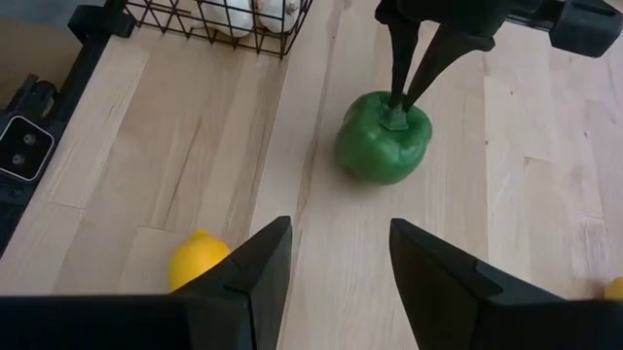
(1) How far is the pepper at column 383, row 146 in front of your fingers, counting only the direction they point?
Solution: 14.5 centimeters
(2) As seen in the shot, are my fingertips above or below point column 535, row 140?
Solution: Below
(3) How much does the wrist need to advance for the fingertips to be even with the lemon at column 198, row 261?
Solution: 9.4 centimeters
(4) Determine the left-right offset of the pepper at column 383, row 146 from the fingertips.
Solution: 4.4 centimeters to the right
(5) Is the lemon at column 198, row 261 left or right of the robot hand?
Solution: Left
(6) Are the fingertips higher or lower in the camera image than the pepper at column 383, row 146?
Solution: Lower
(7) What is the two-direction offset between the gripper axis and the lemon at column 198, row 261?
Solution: 9.3 centimeters to the left, 8.0 centimeters down
